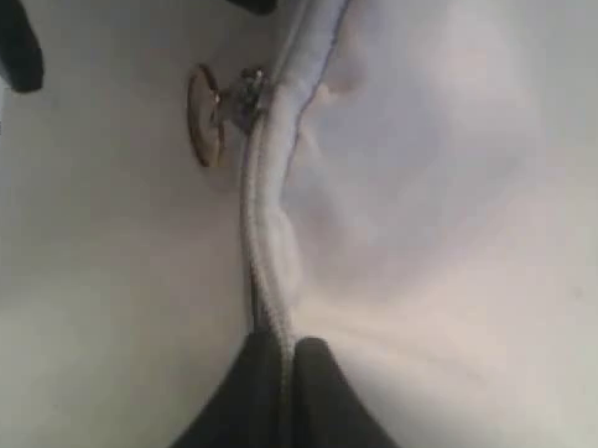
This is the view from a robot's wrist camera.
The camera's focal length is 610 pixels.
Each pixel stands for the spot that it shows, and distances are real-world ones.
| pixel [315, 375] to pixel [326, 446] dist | 2 centimetres. |
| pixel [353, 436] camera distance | 8 centimetres. |
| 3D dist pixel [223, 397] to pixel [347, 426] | 2 centimetres. |
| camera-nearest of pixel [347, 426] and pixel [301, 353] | Pixel [347, 426]. |
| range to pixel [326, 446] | 8 centimetres. |
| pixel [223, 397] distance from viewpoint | 9 centimetres. |
